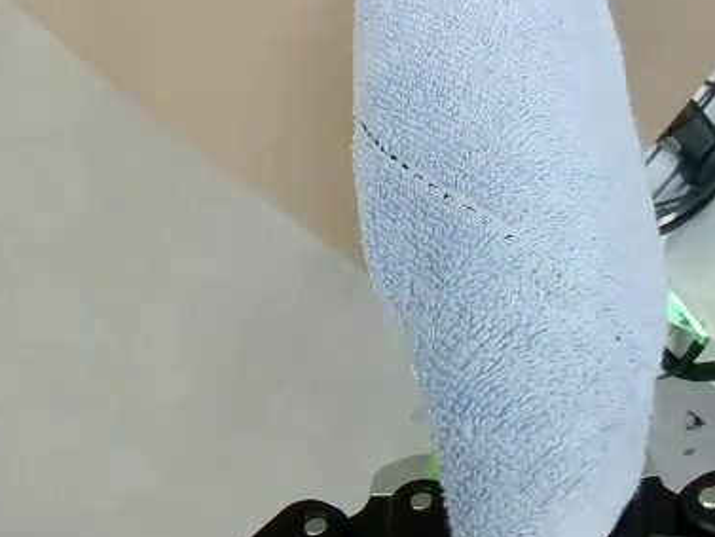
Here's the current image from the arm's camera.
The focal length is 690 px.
The light blue towel at [494, 175] and the surface at [25, 363] differ in depth, and the closer of them is the light blue towel at [494, 175].
The distance separating the surface at [25, 363] and the light blue towel at [494, 175] is roughly 1.82m.
The Euclidean distance from the surface at [524, 181] to the surface at [16, 124] measures 1.56m.
The z-distance from the camera to the surface at [167, 198] is 1.43m.
The straight-line distance between the surface at [247, 203] and the surface at [167, 198] is 0.18m.
